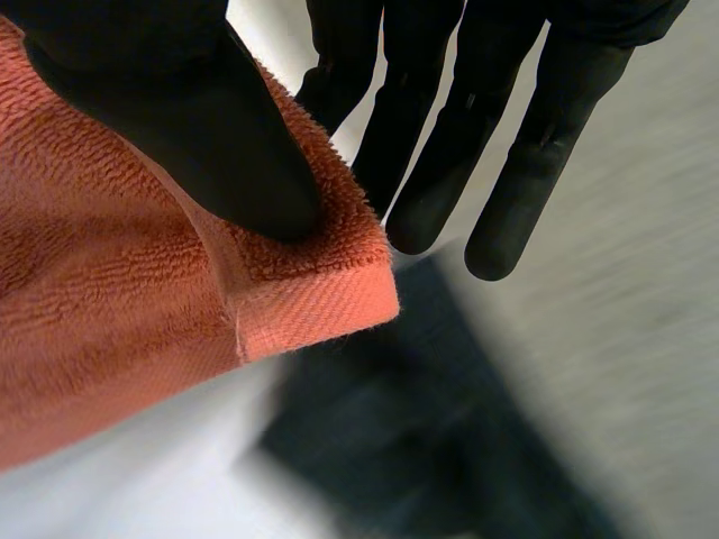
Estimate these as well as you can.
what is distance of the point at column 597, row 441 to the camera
66.8 cm
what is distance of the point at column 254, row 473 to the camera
26.3 cm
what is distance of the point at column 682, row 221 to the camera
53.2 cm
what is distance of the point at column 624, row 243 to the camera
56.4 cm
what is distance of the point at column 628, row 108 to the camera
51.4 cm
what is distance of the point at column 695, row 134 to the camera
49.9 cm
